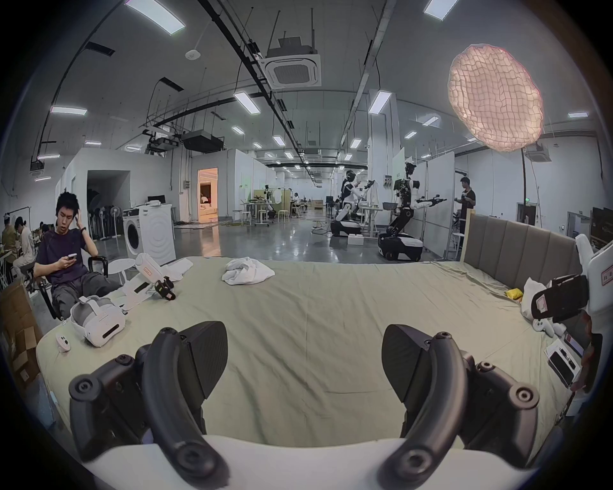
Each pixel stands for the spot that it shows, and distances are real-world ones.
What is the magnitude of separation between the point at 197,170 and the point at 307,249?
6.176m

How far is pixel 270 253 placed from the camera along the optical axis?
3.075 meters

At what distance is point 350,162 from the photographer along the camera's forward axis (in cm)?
667.0

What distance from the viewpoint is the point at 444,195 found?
7.631ft

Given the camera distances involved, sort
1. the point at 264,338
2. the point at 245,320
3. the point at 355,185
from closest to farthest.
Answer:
the point at 264,338 → the point at 245,320 → the point at 355,185

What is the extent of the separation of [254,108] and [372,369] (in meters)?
5.370

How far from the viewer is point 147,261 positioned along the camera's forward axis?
508 mm

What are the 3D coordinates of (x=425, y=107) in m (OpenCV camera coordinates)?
(4.454, -5.199, 4.477)

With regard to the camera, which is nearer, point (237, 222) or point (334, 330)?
point (334, 330)

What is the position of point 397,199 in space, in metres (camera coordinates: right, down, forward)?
(1.486, -0.750, 2.655)

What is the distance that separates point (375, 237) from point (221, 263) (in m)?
3.601

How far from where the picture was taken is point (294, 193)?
266.43 inches

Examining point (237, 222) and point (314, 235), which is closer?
point (314, 235)

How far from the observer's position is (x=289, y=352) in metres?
0.380

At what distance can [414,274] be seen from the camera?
832 millimetres

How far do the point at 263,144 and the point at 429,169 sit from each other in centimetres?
658.5

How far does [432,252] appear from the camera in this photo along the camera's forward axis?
280.7 cm

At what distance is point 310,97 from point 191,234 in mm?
5987

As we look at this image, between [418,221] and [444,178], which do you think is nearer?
[444,178]

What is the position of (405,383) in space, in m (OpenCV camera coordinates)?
(0.052, 0.072, 0.067)

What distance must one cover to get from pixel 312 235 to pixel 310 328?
154.94 inches

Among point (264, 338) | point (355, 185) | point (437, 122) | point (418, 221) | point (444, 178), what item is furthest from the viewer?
point (437, 122)

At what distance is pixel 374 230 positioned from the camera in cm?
416.2
